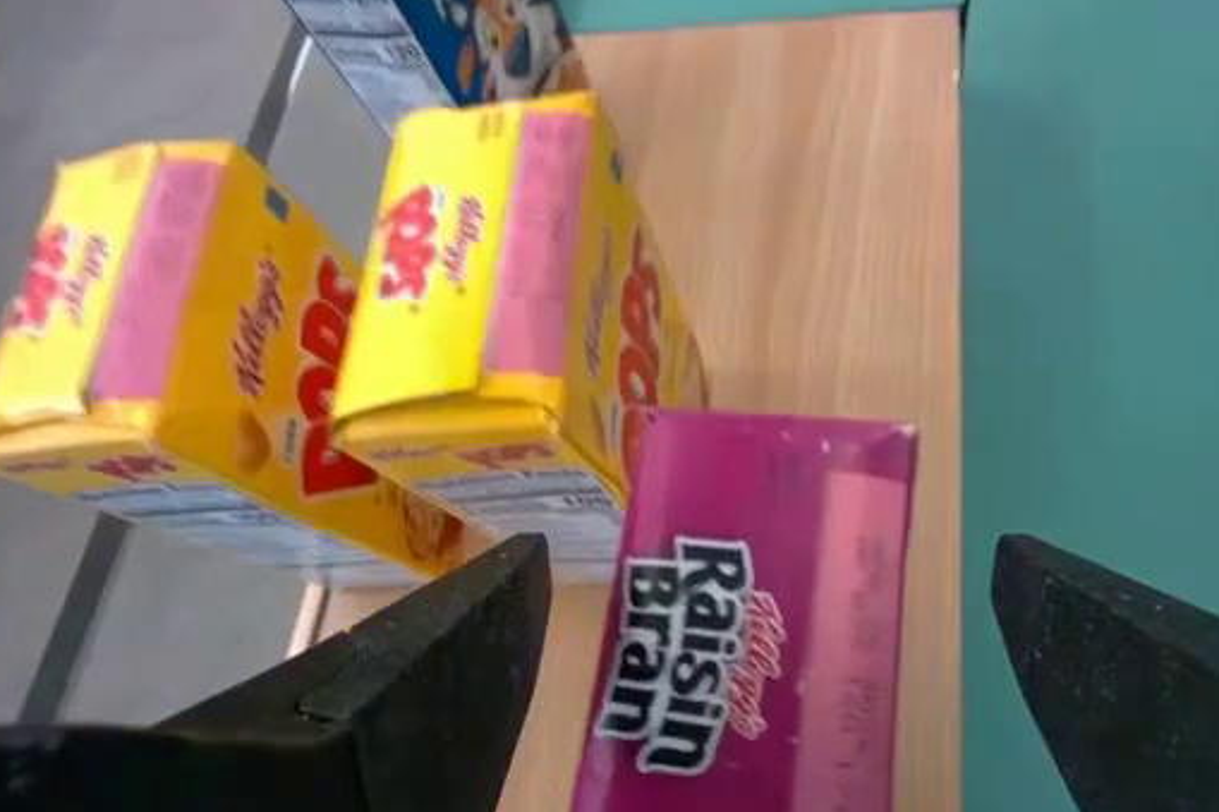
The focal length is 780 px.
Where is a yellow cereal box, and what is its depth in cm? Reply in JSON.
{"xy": [156, 386], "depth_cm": 14.1}
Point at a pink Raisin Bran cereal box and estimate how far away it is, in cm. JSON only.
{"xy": [736, 762], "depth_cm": 9.8}
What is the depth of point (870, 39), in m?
0.299
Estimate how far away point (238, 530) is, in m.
0.183
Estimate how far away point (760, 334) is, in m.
0.259
